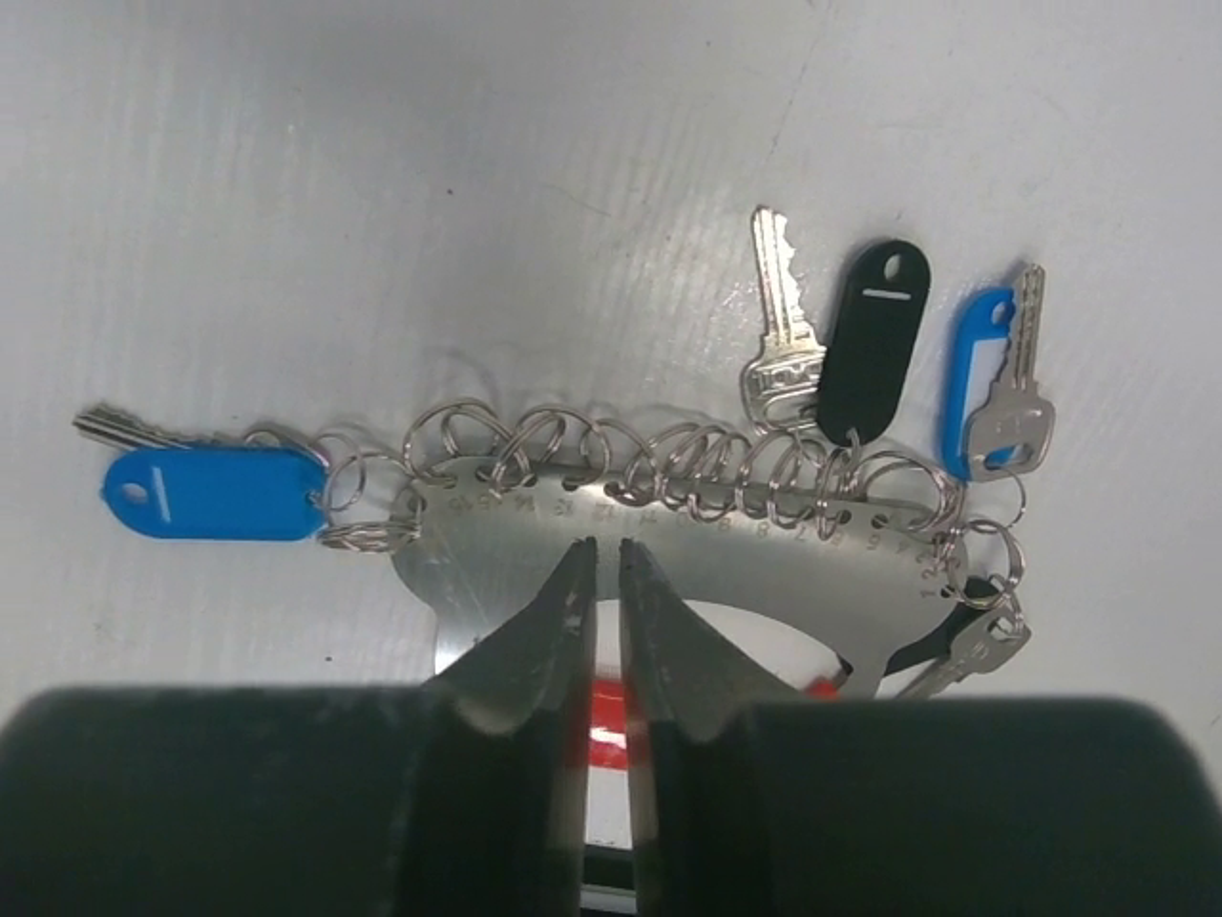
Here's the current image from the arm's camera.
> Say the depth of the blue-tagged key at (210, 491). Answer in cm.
Roughly 16.5 centimeters.
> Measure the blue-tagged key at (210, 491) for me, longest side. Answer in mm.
It comes to about 46 millimeters.
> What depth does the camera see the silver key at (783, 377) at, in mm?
About 175 millimeters.
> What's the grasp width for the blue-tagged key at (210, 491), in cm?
I'd put it at 2.1 centimeters.
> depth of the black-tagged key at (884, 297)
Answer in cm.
That's 16.8 centimeters.
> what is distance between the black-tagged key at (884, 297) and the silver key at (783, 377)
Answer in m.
Estimated: 0.029 meters.
